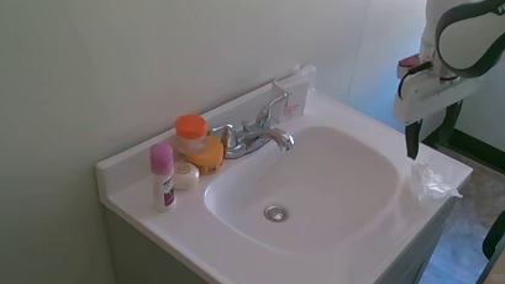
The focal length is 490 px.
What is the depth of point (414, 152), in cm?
92.3
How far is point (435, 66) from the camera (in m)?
0.805
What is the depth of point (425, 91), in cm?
82.8
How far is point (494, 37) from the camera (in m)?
0.634
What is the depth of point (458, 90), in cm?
88.1
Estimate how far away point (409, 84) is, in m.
0.806
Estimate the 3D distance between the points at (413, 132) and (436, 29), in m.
0.187
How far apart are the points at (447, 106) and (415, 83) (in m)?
0.155
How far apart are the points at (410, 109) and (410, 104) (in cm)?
1.0
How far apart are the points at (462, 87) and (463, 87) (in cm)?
0.4
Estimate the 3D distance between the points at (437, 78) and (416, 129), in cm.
9.7
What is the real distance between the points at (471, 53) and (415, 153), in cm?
28.3
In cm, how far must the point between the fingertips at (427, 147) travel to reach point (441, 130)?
4.6
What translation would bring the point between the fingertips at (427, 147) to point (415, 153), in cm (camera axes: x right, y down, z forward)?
-3.3, 1.7, -3.7
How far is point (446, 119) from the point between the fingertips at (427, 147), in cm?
6.4
